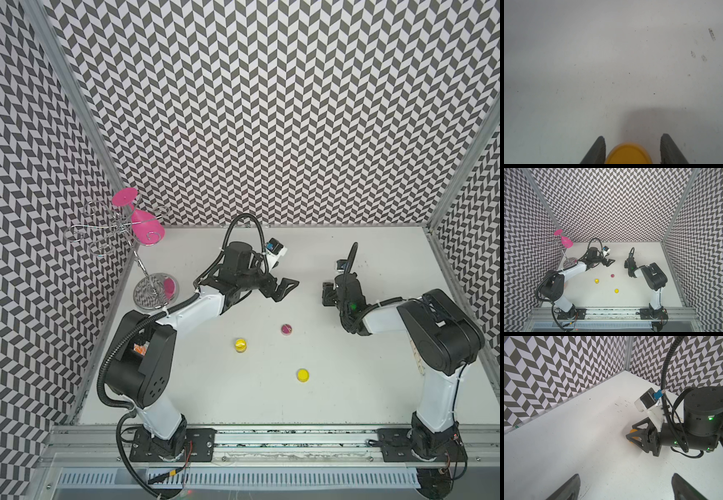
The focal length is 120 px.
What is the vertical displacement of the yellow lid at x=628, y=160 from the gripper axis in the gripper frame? Down: 3 mm.
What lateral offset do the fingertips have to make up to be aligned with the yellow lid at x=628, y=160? Left: 3 mm.
